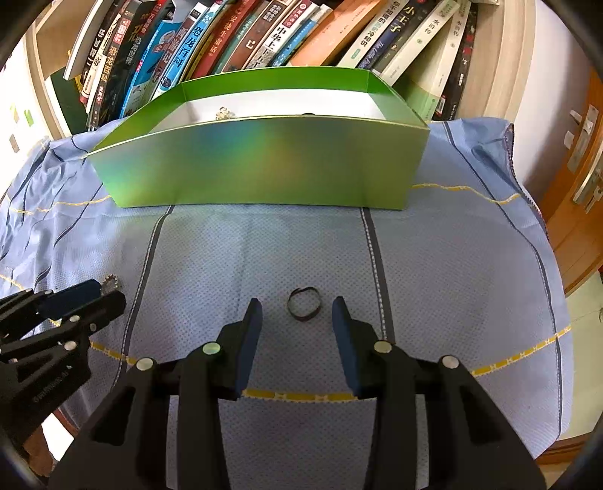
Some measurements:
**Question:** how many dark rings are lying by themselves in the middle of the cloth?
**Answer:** Just one

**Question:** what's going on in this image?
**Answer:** A gripper's black fingers are pointed toward a small ring on a table, with an open box behind it, a second gripper at the left and a row of books at the back.

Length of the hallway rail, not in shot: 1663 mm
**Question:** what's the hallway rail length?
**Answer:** The hallway rail is 1663 mm long.

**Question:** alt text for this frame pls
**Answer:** Black robot grippers over a cloth-covered table with a dark ring and an open container, books behind.

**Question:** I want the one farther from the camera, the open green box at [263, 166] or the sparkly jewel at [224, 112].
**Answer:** sparkly jewel

